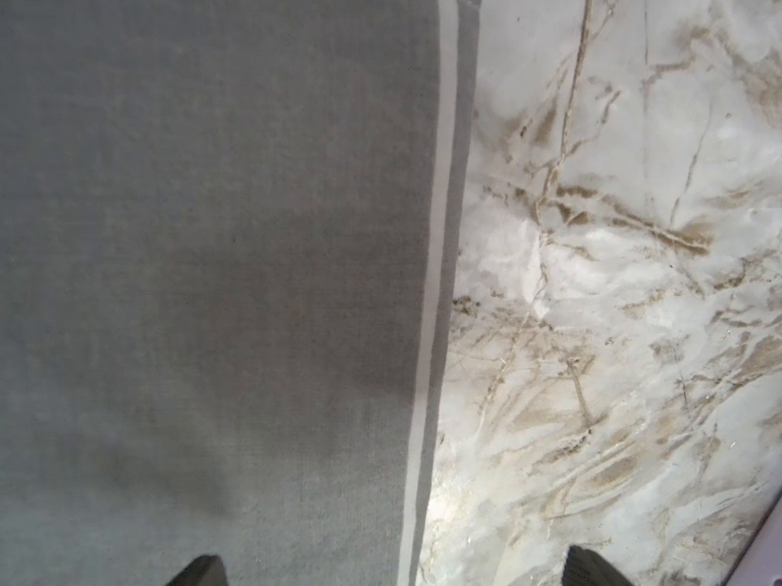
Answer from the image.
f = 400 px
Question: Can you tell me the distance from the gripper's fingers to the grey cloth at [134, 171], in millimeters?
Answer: 101

